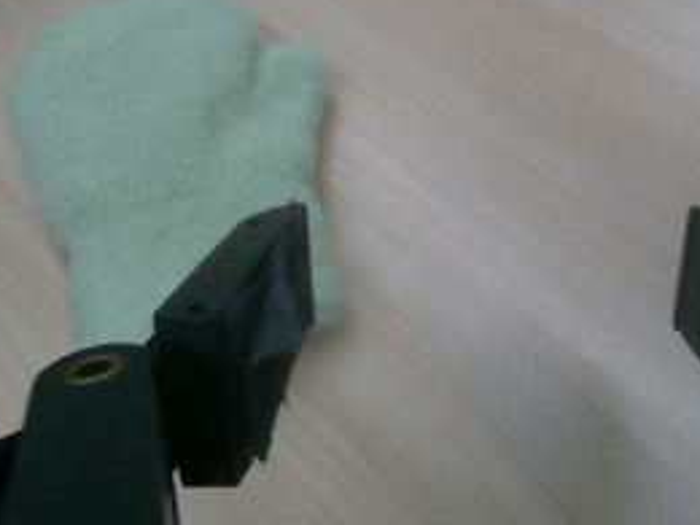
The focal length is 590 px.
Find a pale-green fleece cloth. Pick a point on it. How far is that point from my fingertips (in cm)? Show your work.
Where the fingertips would meet: at (486, 235), depth ≈ 11.2 cm
Pale-green fleece cloth: at (165, 114), depth ≈ 17.8 cm
Forward = object depth - fingertip depth = 17.8 - 11.2 = 6.6 cm
Right of the fingertips ≈ -9.3 cm
Down from the fingertips ≈ -3.3 cm
Total distance = √(forward² + right² + down²) = √(6.6² + (-9.3)² + (-3.3)²) = 11.9 cm
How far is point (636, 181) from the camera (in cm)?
16.1
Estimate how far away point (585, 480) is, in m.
0.125
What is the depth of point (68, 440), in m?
0.054
